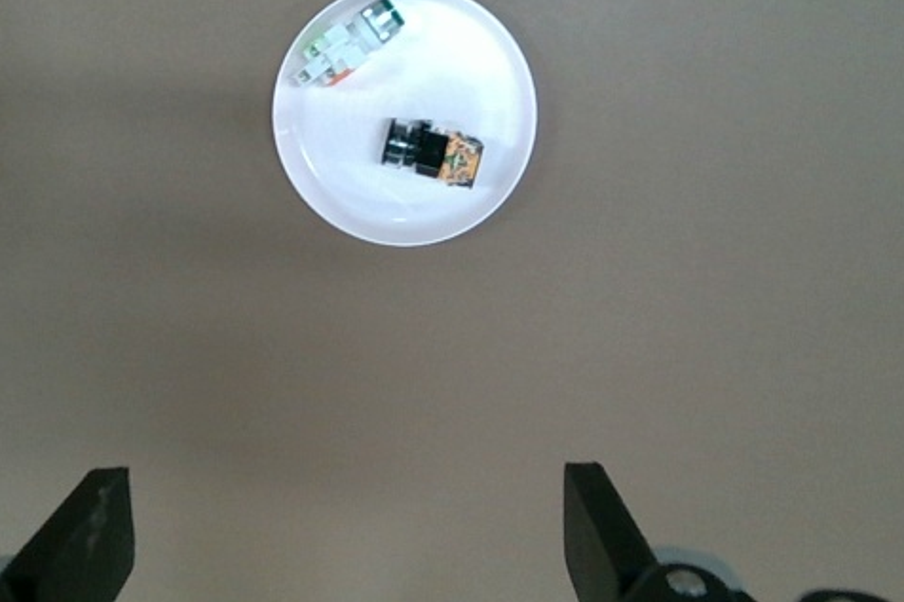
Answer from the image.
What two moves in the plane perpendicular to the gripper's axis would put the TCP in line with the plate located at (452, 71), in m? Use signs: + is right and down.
0.054, -0.117
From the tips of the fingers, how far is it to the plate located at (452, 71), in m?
0.390
